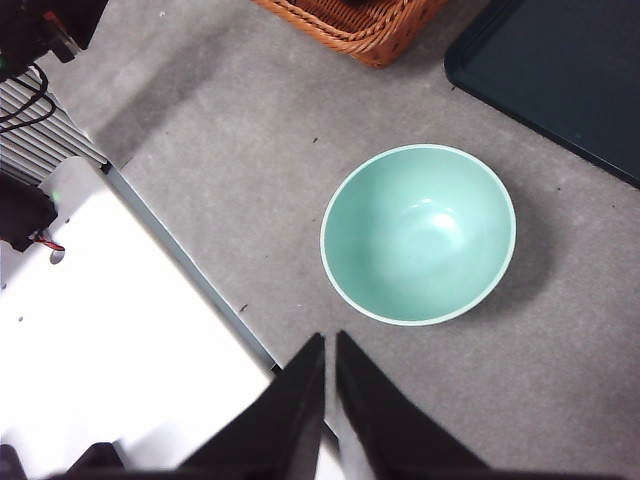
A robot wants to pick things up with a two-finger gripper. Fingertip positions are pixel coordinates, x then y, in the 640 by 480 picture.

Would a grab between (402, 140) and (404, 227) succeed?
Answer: Yes

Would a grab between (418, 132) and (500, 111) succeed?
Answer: No

